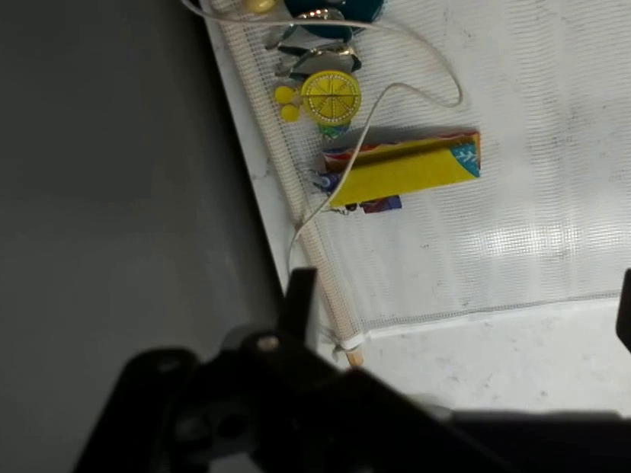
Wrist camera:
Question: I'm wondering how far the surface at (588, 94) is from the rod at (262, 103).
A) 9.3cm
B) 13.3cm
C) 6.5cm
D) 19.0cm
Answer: D

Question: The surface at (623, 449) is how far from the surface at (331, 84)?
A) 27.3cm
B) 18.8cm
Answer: A

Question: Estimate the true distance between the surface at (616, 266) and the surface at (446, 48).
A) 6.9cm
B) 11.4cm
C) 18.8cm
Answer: C

